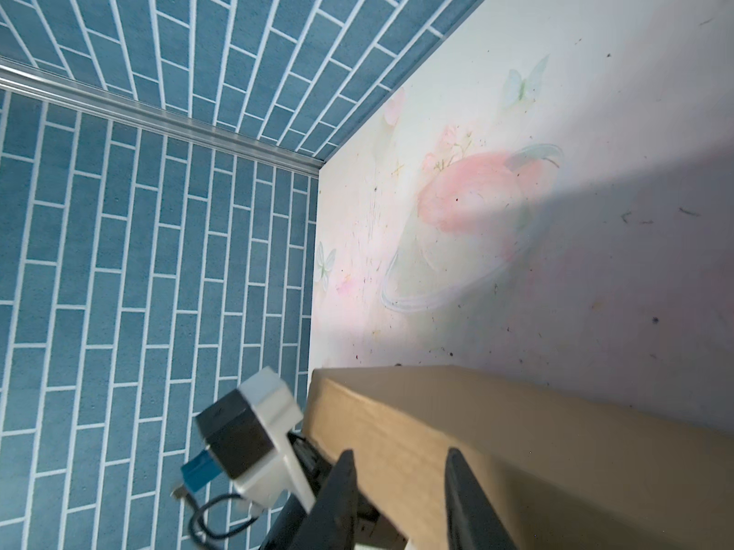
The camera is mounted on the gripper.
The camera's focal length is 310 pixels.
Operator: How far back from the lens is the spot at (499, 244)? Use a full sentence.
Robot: From the viewpoint of this photo, the spot at (499, 244) is 27.5 cm away.
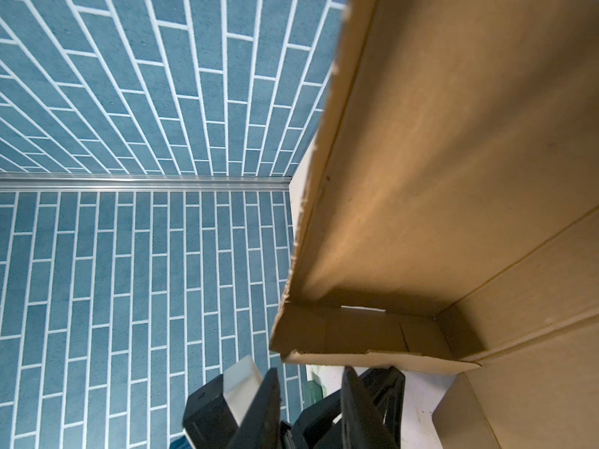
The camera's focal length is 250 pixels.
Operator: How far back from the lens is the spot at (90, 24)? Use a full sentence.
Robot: From the viewpoint of this photo, the spot at (90, 24) is 32.4 cm away.
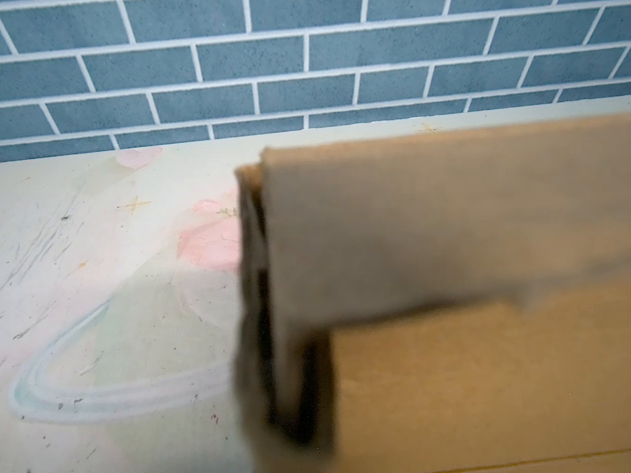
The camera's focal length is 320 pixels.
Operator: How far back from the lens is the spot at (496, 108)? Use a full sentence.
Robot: From the viewpoint of this photo, the spot at (496, 108) is 47.4 cm away.
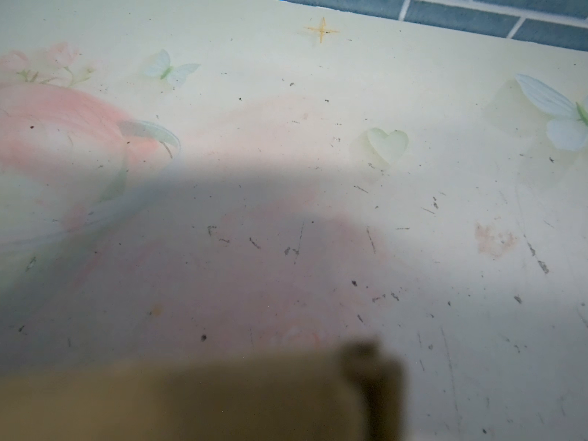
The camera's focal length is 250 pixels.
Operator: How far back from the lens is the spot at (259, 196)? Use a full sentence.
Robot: From the viewpoint of this photo, the spot at (259, 196) is 18.2 cm away.
